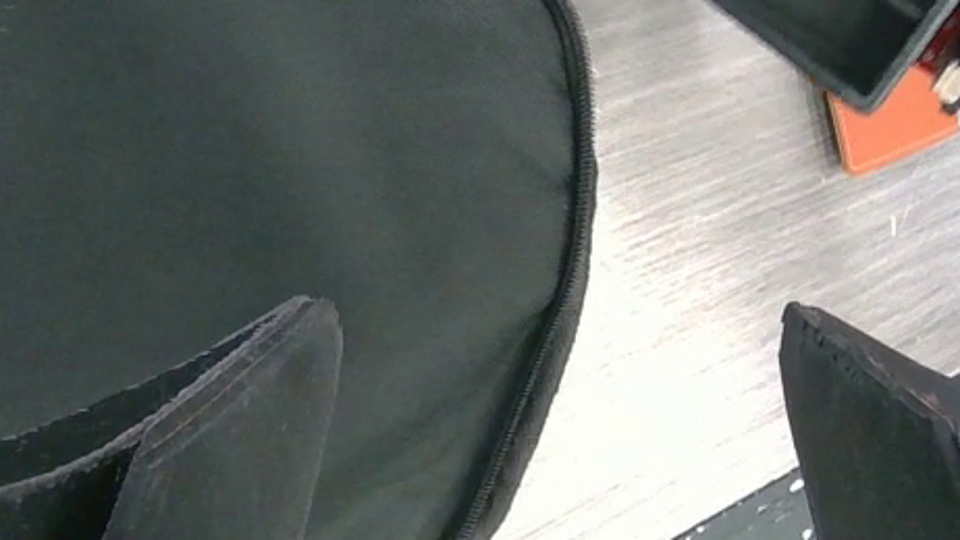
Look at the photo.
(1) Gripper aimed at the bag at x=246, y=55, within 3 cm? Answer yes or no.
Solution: no
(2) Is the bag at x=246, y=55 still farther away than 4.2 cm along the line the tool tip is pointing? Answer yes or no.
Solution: yes
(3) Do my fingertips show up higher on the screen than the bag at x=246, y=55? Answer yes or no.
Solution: no
